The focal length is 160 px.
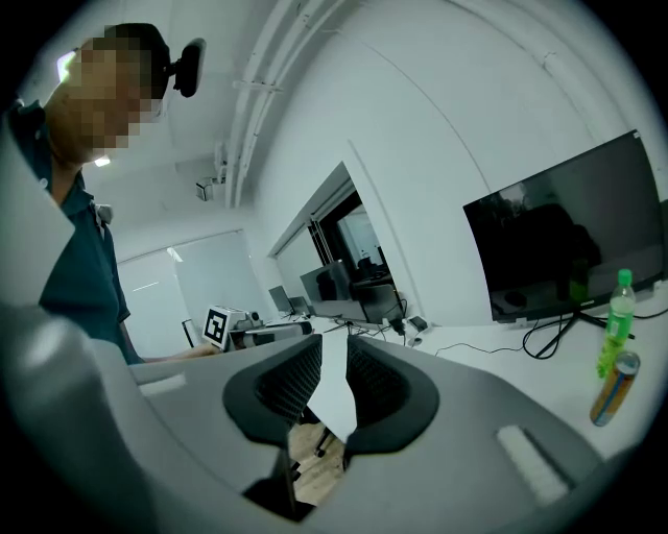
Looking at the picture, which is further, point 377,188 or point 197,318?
point 197,318

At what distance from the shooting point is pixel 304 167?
122.4 centimetres

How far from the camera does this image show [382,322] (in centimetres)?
88.1

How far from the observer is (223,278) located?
225.5cm

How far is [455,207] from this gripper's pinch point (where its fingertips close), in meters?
0.724

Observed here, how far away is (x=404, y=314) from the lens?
0.800 meters

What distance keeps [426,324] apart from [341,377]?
0.433 meters

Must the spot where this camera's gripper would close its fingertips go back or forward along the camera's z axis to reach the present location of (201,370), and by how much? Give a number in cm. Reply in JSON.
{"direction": "back", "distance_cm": 5.4}

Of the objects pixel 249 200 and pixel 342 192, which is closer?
pixel 342 192

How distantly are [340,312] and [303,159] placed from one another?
4.171 ft

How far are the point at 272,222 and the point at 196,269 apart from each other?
1504mm

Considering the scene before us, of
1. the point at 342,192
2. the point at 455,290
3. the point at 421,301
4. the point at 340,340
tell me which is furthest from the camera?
the point at 342,192

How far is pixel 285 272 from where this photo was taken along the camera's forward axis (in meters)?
2.545

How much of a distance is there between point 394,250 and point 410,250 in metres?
0.089

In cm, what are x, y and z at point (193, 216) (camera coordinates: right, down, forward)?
(-243.5, -78.1, 216.4)

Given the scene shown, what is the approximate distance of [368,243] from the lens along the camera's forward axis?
1245 mm

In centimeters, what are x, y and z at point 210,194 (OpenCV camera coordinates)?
(-220.6, -119.8, 228.4)

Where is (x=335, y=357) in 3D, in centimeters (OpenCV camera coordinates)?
(1.3, 50.9, 75.6)

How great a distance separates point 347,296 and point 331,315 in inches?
12.57

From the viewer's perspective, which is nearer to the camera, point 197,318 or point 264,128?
point 264,128

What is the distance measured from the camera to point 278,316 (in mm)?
2469

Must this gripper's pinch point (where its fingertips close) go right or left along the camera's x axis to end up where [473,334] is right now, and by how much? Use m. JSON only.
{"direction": "right", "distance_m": 0.557}

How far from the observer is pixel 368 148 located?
0.749 metres

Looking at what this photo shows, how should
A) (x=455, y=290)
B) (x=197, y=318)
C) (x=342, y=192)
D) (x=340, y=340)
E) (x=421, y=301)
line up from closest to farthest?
(x=455, y=290), (x=421, y=301), (x=340, y=340), (x=342, y=192), (x=197, y=318)

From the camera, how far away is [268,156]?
5.691 feet

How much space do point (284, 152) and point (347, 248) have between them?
1207 millimetres

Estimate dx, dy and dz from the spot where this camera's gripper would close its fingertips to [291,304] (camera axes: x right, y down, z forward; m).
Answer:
(-0.516, 0.492, 1.812)
